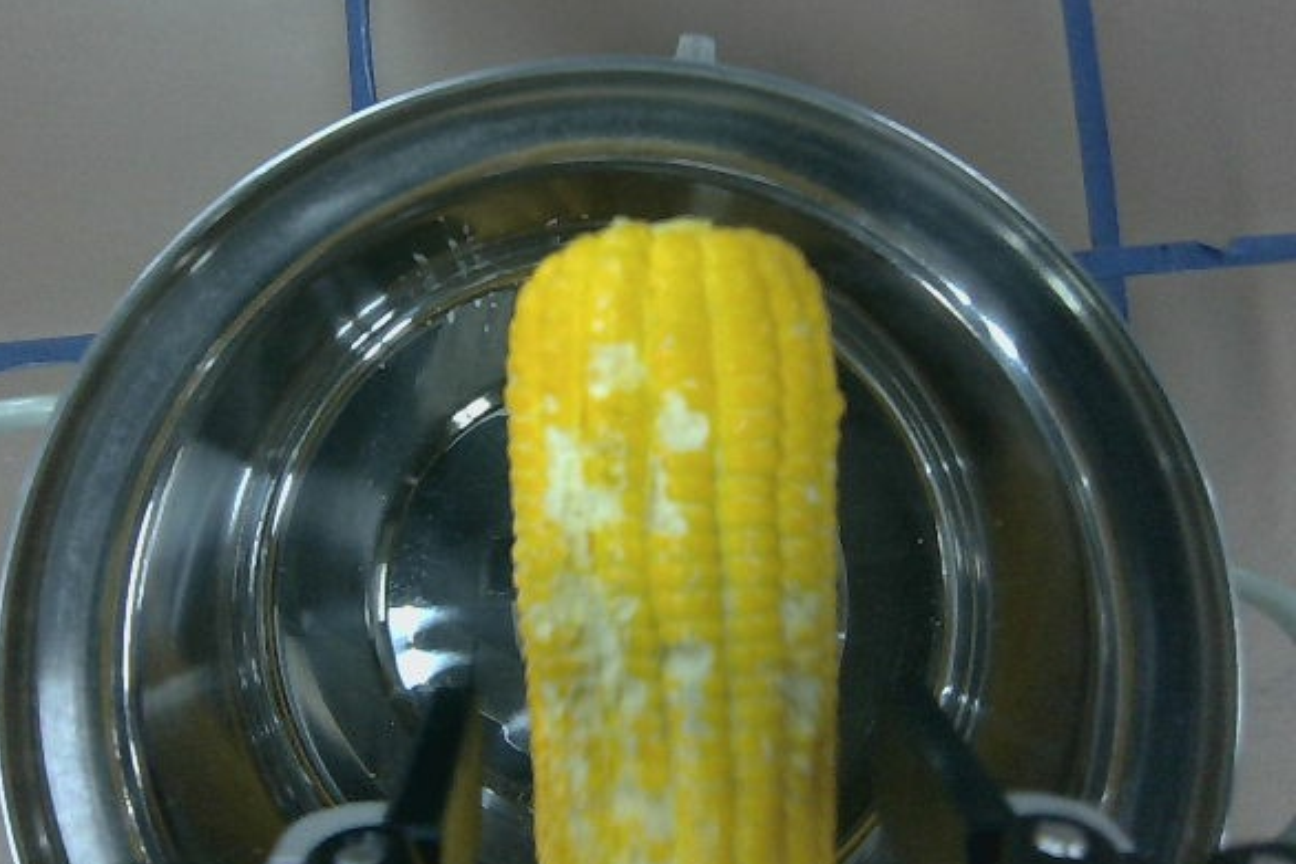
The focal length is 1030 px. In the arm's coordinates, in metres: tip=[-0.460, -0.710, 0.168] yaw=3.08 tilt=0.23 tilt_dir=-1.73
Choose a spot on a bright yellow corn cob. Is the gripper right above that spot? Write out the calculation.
Bright yellow corn cob: at (677, 569)
Where the gripper would land: (673, 737)
Error right in the picture ≈ 0.001 m
Error up in the picture ≈ 0.026 m
Picture right, in the arm's axes = (cos(yaw), sin(yaw)) = (cos(3.08), sin(3.08)) = (-0.998, 0.062)
Picture up, in the arm's axes = (-sin(yaw), cos(yaw)) = (-0.062, -0.998)
Move = error right × picture right + error up × picture up = 0.001 × (-0.998, 0.062) + 0.026 × (-0.062, -0.998) = (-0.003, -0.026) m
Target = tip + move = (-0.460, -0.710) + (-0.003, -0.026) = (-0.463, -0.736) m
Length of the move = √((-0.003)² + (-0.026)²) = 0.026 m
Lined up (within 0.02 m)? 0.026 ≥ 0.02, so no
